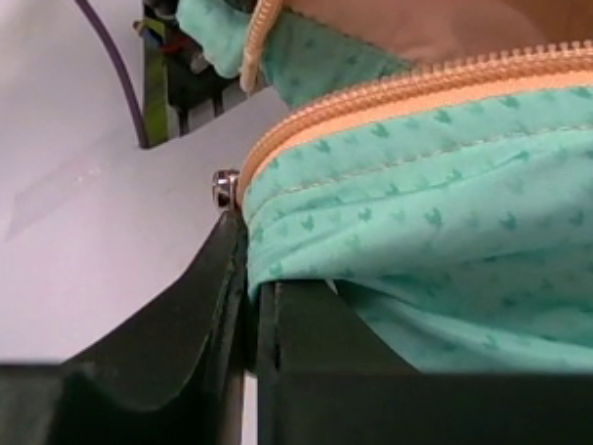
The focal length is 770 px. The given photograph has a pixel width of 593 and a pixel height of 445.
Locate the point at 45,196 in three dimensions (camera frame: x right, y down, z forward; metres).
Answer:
(-0.192, -0.021, 0.587)

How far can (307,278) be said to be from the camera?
10.8 cm

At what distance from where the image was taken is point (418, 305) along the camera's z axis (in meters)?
0.120

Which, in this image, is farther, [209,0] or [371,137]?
[209,0]

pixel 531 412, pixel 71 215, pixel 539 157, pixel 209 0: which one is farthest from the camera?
pixel 71 215

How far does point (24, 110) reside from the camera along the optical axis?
2.208 feet

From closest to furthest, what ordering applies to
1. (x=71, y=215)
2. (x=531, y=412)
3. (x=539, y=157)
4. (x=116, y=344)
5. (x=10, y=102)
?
1. (x=531, y=412)
2. (x=116, y=344)
3. (x=539, y=157)
4. (x=71, y=215)
5. (x=10, y=102)

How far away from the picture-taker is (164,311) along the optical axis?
3.74 inches

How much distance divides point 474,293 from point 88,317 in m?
0.404

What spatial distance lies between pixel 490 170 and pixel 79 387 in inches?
3.14

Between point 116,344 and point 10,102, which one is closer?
point 116,344

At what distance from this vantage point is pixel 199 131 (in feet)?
1.638

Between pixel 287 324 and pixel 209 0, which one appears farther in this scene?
pixel 209 0

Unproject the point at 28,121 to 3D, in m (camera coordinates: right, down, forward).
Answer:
(-0.233, -0.088, 0.658)

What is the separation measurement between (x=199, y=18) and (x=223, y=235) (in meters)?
0.058

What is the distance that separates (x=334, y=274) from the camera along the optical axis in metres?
0.109

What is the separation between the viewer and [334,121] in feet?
0.373

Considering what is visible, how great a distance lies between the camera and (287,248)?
111 mm

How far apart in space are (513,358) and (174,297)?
0.173 ft

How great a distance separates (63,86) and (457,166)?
0.590 m

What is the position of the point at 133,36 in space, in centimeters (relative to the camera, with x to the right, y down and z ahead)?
(-13.2, -15.1, 60.9)

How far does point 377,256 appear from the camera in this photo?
107 mm

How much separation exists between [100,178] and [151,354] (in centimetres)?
48.9
